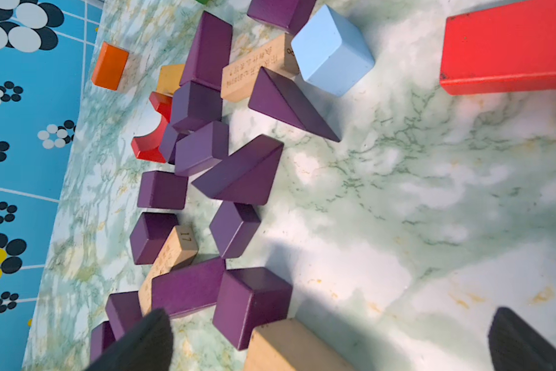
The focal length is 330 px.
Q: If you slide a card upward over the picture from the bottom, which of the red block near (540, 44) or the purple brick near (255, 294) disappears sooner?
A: the purple brick
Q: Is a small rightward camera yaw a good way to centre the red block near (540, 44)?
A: yes
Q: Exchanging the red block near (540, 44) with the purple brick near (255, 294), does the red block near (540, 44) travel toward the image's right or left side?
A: left
